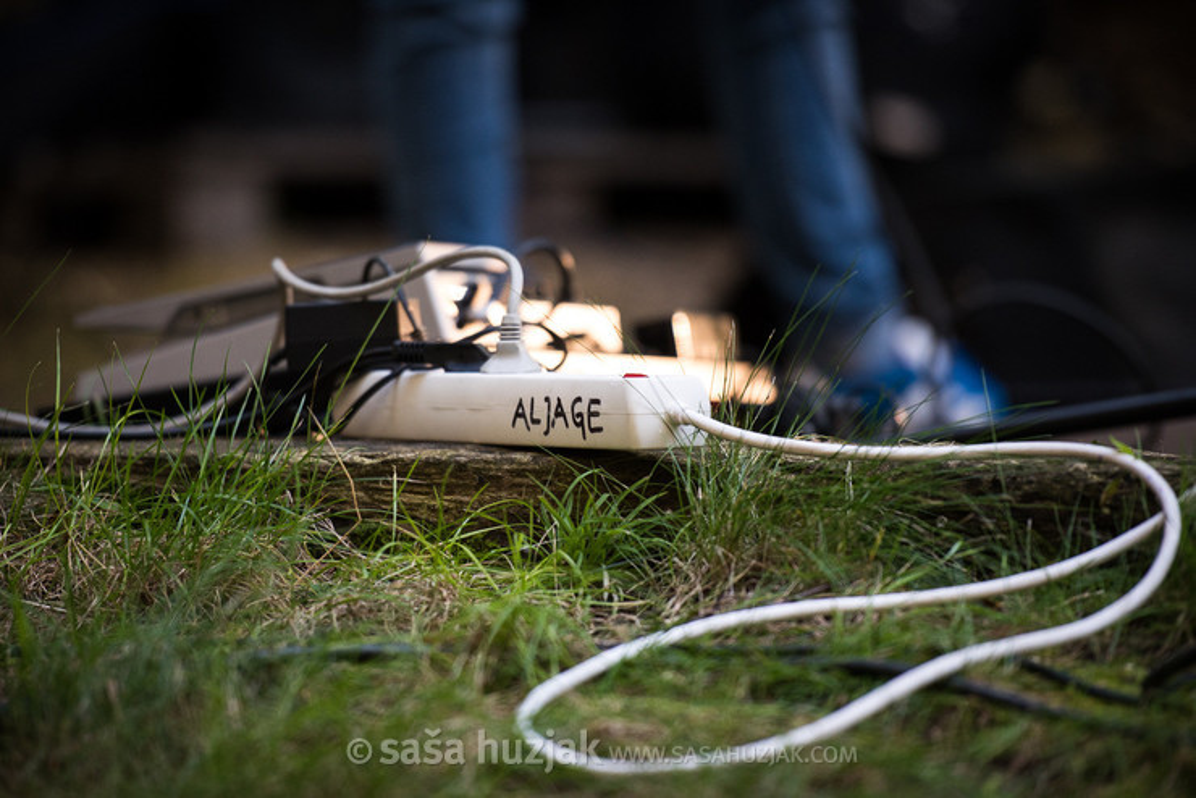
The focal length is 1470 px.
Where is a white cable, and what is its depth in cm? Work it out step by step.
Location: (875, 603)
Opposite edges: (516, 724), (1175, 501)
Span in the image = sqrt((1175 - 516)^2 + (724 - 501)^2) = 696 px
Physical span: about 43.8 cm
Depth = focal length * physical span / span in the image = 1470 * 43.8 / 696 = 92.5 cm
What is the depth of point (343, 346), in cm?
121.8
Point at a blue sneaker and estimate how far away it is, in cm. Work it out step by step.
Location: (920, 382)
Opposite edges: (844, 364), (1006, 399)
Span in the image = sqrt((1006 - 844)^2 + (399 - 364)^2) = 166 px
Physical span: about 20.0 cm
Depth = focal length * physical span / span in the image = 1470 * 20.0 / 166 = 177.1 cm
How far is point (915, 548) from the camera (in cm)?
105.8
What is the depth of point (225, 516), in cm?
106.9
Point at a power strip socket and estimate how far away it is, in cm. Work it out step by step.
Location: (527, 407)
Opposite edges: (336, 407), (708, 411)
Span in the image = sqrt((708 - 336)^2 + (411 - 407)^2) = 372 px
Physical span: about 28.2 cm
Depth = focal length * physical span / span in the image = 1470 * 28.2 / 372 = 111.4 cm
